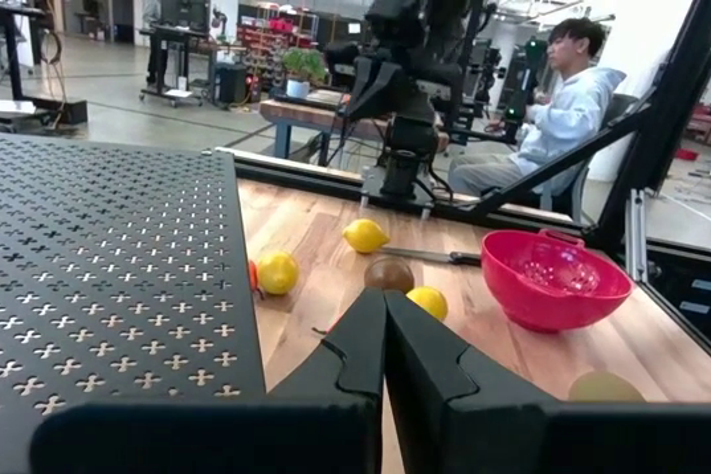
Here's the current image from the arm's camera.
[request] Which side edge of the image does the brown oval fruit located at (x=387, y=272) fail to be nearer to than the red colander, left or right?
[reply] right
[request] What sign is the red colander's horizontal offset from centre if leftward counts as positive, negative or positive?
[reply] negative
